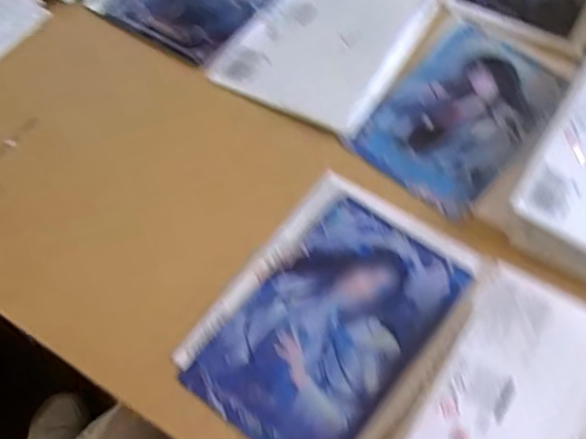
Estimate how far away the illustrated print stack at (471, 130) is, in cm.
46.4
